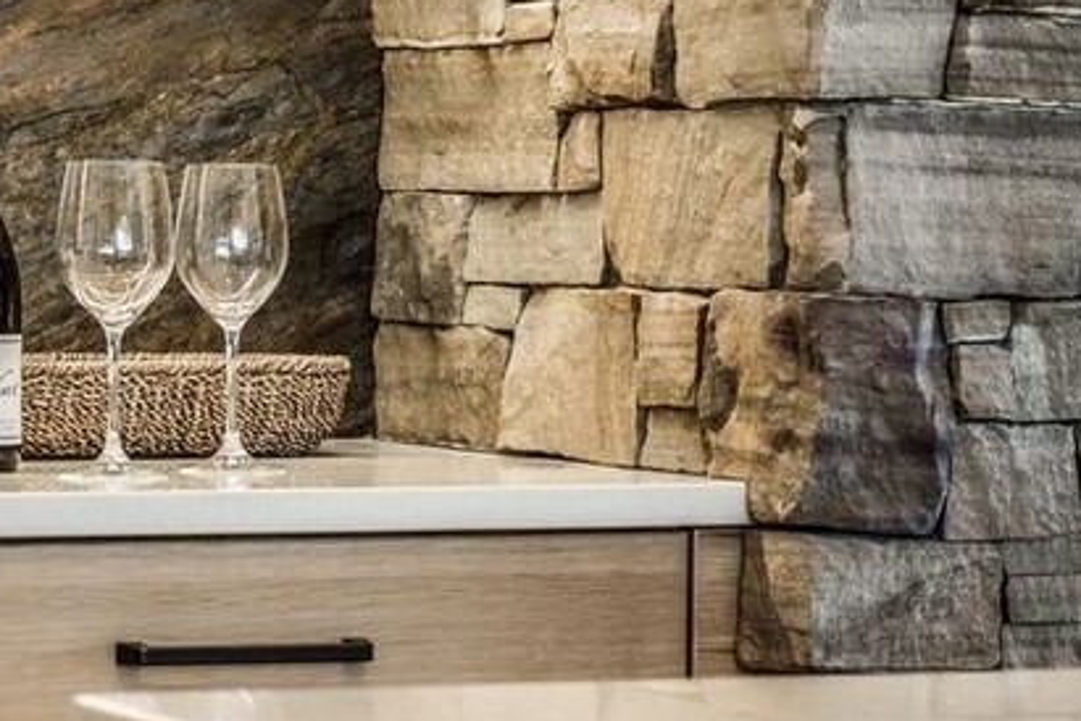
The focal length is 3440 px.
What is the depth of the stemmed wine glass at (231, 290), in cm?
282.8
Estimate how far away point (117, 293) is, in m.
2.779
